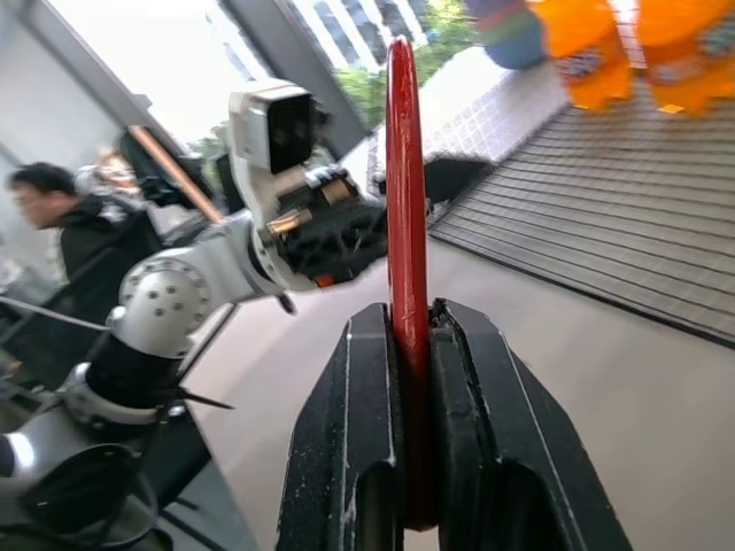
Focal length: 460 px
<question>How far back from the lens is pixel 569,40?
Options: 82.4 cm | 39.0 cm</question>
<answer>39.0 cm</answer>
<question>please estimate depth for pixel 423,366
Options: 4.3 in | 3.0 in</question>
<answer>3.0 in</answer>
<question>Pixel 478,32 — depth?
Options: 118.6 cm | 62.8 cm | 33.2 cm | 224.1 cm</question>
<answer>62.8 cm</answer>
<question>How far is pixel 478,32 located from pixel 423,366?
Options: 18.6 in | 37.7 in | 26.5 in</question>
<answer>26.5 in</answer>
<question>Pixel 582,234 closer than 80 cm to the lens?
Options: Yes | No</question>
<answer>Yes</answer>
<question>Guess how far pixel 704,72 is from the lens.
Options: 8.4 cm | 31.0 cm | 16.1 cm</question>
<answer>31.0 cm</answer>
